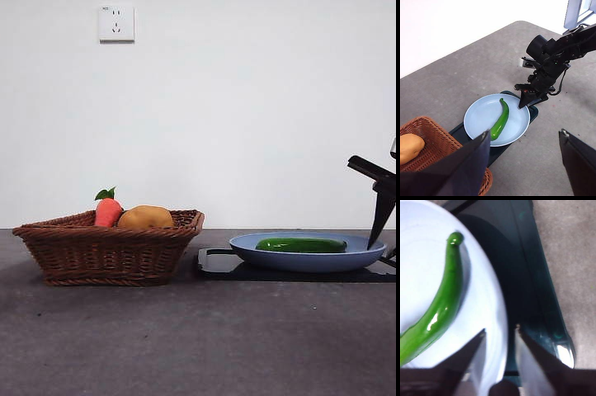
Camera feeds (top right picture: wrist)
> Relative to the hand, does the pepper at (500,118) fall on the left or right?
Pretty sure it's left.
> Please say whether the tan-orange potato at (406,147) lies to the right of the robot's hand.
No.
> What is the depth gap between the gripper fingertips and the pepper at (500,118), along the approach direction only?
Approx. 39.8 cm.
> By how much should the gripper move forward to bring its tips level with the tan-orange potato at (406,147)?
Something like 26.3 cm.
